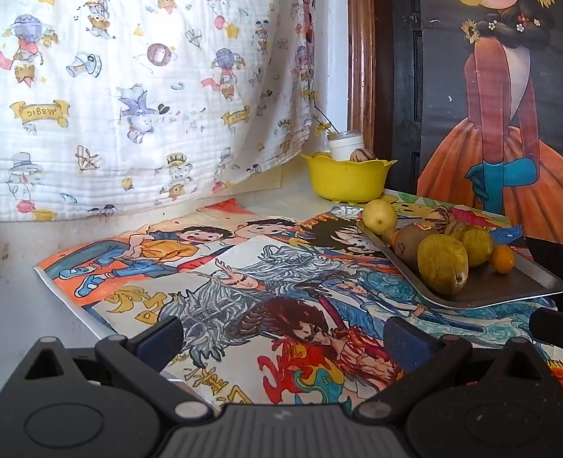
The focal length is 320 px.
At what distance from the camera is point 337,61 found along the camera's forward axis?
0.790 metres

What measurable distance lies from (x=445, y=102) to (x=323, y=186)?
0.561 meters

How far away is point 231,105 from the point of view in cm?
47.2

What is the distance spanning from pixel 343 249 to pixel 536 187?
32.52 inches

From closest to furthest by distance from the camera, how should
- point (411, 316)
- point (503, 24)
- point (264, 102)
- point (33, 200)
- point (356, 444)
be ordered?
point (356, 444)
point (411, 316)
point (33, 200)
point (264, 102)
point (503, 24)

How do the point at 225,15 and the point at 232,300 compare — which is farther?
the point at 225,15

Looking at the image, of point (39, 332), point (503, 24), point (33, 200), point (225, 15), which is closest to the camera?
point (33, 200)

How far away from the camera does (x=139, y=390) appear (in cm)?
6.3

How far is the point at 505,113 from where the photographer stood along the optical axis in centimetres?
75.3

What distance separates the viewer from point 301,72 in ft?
2.159

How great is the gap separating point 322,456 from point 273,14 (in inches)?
24.98

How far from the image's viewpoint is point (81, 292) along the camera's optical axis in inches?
9.53

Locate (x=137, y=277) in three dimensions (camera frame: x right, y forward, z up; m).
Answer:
(-0.141, 0.281, -0.046)

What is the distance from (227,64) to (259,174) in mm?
252

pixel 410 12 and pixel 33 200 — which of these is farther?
pixel 410 12

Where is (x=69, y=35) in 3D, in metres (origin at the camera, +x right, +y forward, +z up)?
(-0.239, 0.245, 0.223)

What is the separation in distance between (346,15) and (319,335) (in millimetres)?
885

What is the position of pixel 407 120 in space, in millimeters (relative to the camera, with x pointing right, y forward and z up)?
(411, 931, 359)

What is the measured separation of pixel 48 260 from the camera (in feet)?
0.963

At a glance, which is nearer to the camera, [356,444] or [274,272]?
[356,444]

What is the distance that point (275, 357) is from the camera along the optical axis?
172 mm

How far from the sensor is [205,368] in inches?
6.00

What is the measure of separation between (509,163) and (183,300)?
3.290 ft
